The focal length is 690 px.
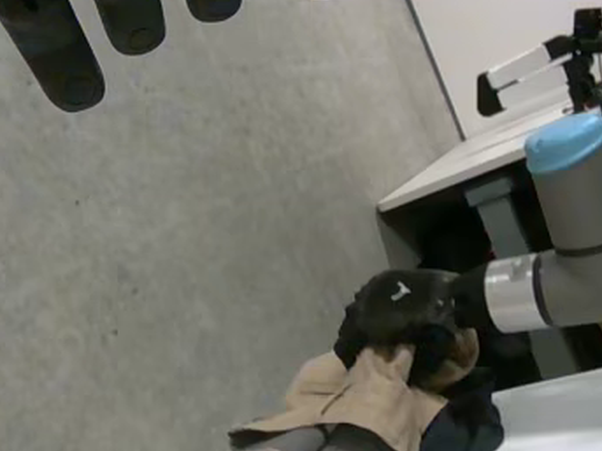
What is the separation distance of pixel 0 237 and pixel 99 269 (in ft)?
0.471

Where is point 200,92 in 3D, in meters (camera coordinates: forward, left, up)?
(1.281, 0.180, 0.242)

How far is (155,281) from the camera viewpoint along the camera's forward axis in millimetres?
1013

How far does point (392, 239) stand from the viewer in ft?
5.986

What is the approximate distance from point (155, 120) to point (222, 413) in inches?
18.86

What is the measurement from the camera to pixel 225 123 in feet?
4.313

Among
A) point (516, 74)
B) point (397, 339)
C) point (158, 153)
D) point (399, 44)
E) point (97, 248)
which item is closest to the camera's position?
point (397, 339)

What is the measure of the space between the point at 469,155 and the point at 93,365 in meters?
1.369

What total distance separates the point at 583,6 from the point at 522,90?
690 mm

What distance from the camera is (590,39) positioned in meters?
1.770

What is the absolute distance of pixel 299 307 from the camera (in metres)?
1.320

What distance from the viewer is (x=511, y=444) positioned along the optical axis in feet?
1.969

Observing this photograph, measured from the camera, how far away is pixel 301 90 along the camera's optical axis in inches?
64.34

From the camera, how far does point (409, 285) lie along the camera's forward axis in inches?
24.08

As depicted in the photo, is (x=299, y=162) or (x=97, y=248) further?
(x=299, y=162)

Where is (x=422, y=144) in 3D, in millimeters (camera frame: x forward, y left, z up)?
(2300, -406, 268)

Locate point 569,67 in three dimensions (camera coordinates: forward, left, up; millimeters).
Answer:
(1814, -716, 421)

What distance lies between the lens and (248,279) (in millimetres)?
1210

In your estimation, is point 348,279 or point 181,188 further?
point 348,279

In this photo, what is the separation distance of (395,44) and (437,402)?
197.1cm

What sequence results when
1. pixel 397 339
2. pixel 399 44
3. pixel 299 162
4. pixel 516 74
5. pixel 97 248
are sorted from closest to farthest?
1. pixel 397 339
2. pixel 97 248
3. pixel 299 162
4. pixel 516 74
5. pixel 399 44

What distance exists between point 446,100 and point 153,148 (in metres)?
1.810

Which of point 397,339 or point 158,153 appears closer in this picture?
point 397,339
